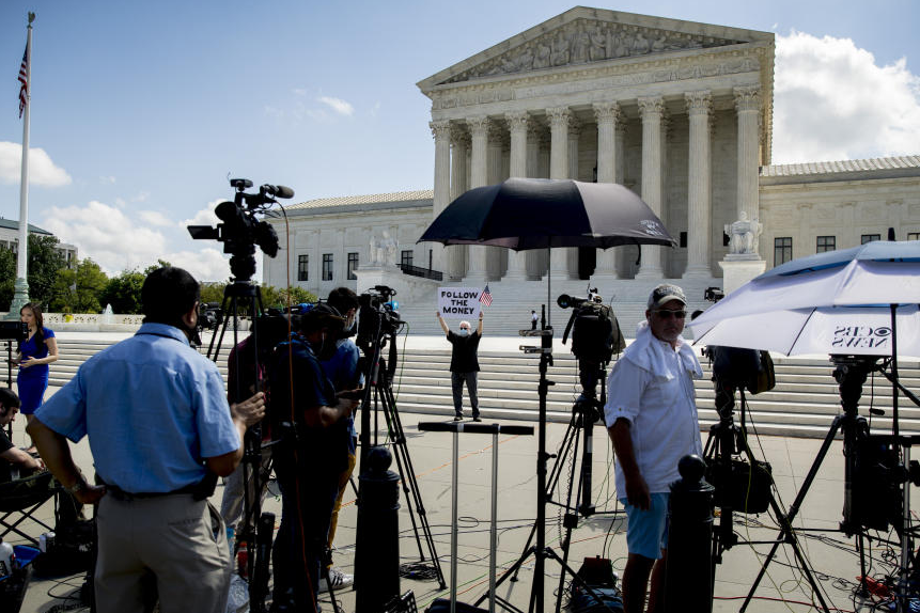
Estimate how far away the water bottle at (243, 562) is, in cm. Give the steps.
Opposite edges: (243, 540), (243, 579)
Real size ≈ 23.2 cm
Apparent size = 579 - 540 = 39 px
Focal length ≈ 640 px
Distance from the camera = focal length × real size / apparent size = 640 × 23.2 / 39 = 380.7 cm
